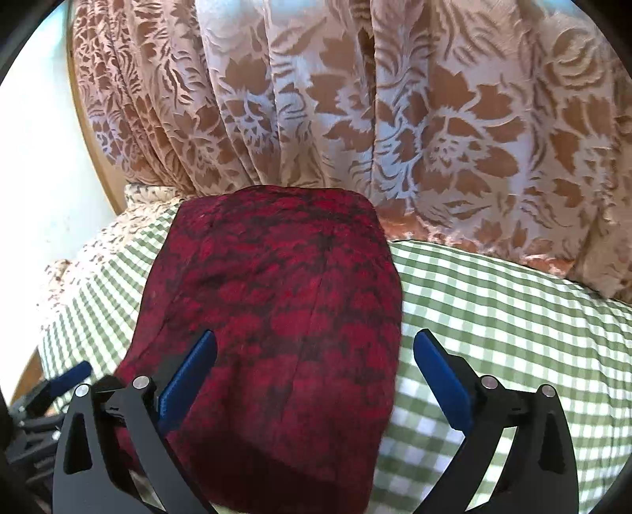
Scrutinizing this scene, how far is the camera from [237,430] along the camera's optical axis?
0.097 metres

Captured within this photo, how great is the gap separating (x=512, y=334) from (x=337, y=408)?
0.739ft

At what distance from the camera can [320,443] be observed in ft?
0.314

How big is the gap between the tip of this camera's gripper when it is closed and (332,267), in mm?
45

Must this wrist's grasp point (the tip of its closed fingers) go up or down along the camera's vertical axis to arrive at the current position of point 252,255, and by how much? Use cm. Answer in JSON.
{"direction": "up", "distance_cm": 4.2}

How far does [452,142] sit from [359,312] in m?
0.243

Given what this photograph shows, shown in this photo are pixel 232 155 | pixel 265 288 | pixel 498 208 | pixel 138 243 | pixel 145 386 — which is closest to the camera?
pixel 145 386

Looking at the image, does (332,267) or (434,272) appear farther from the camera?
(434,272)

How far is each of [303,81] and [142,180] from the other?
69.0 centimetres

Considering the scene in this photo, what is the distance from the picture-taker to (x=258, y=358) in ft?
0.405

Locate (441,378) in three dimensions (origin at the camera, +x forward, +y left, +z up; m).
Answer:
(0.080, -0.049, -0.045)

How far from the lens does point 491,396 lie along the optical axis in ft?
0.185

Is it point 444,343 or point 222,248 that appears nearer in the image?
point 222,248

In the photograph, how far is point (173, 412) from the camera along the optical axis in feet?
0.203

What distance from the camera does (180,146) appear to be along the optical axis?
1.306 feet

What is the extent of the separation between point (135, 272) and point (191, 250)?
351 millimetres

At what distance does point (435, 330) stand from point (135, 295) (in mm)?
465

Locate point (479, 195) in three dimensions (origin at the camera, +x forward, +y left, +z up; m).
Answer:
(0.270, -0.222, 0.093)

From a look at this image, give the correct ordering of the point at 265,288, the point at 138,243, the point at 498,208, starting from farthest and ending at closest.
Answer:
the point at 138,243
the point at 498,208
the point at 265,288

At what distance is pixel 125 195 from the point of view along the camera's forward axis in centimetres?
69.3

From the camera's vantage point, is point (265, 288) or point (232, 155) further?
point (232, 155)

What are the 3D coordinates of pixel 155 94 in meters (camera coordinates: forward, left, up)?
(0.298, 0.304, 0.319)

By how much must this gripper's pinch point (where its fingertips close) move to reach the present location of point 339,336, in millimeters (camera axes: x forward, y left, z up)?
(2, -11, -4)

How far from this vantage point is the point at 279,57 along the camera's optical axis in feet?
0.673

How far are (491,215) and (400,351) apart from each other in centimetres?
23.7

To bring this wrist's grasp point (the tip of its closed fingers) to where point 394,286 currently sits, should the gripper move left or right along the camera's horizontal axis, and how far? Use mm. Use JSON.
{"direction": "right", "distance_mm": 57}

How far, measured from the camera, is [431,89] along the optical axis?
0.212m
